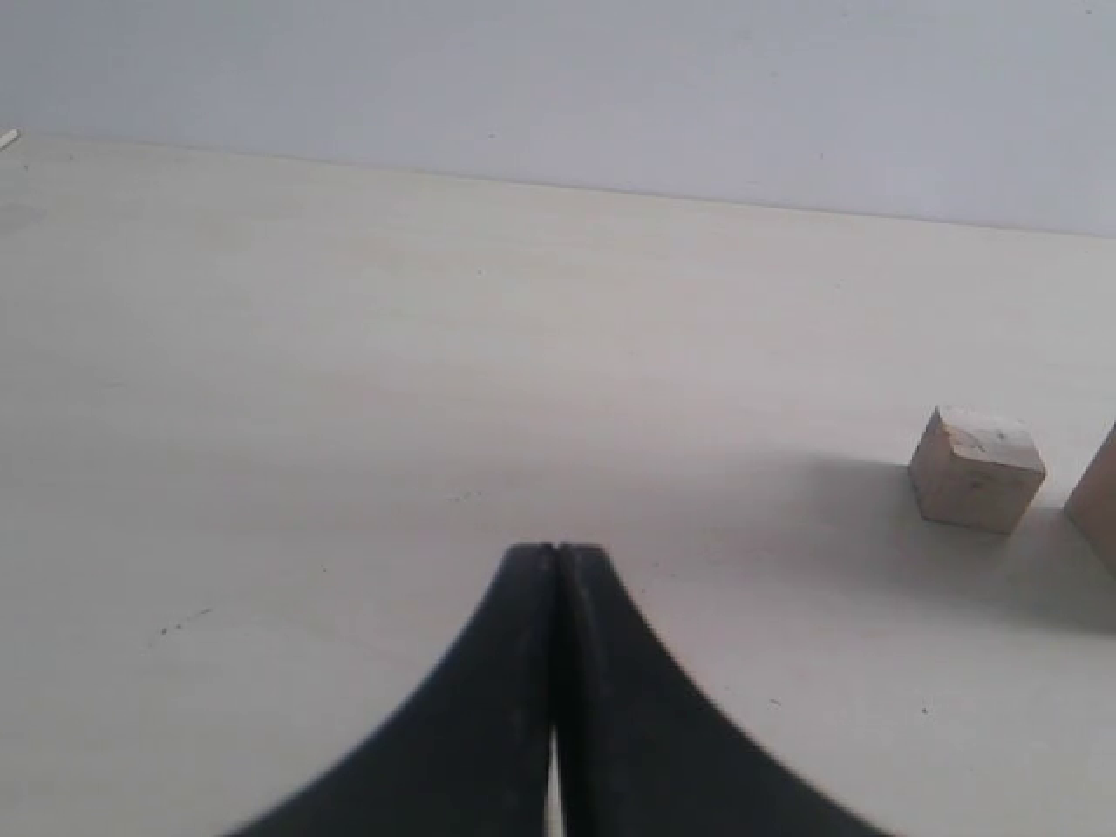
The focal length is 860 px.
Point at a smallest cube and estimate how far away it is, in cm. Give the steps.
Location: (975, 468)
Endpoints: (960, 525), (992, 419)
Size in pixels = √((992 - 960)² + (525 - 419)²) = 111 px
Real size ≈ 5.1 cm
Distance from the camera = focal length · real size / size in pixels = 860 · 5.1 / 111 = 39.5 cm
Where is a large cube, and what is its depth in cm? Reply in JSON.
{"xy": [1099, 497], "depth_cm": 39.2}
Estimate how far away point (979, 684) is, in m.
0.325
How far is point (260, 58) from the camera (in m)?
0.620
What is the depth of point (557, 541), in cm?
36.3
